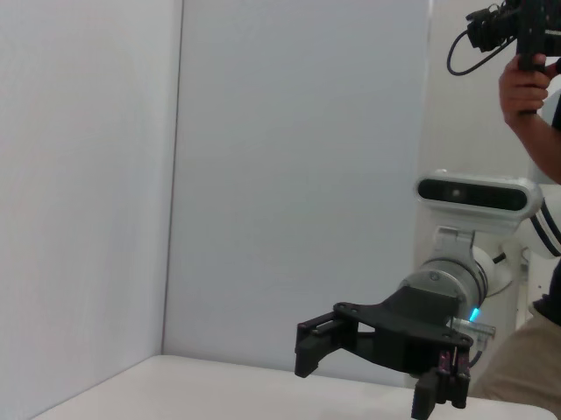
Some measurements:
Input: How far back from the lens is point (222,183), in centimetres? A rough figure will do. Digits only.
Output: 81
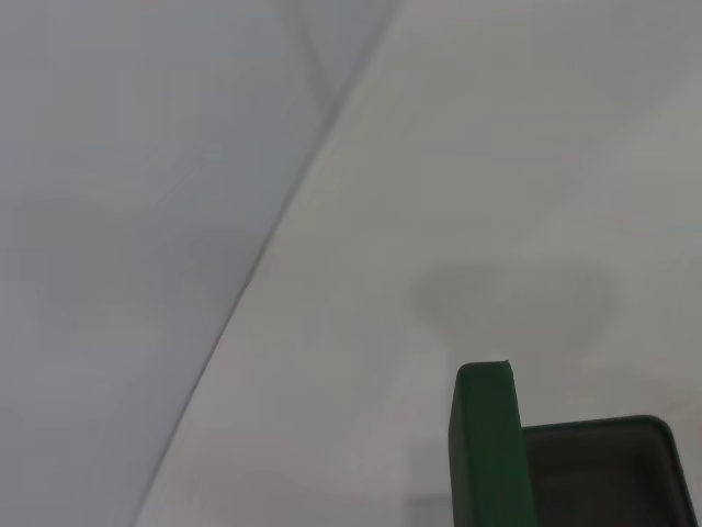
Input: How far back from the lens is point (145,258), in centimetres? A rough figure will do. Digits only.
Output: 34
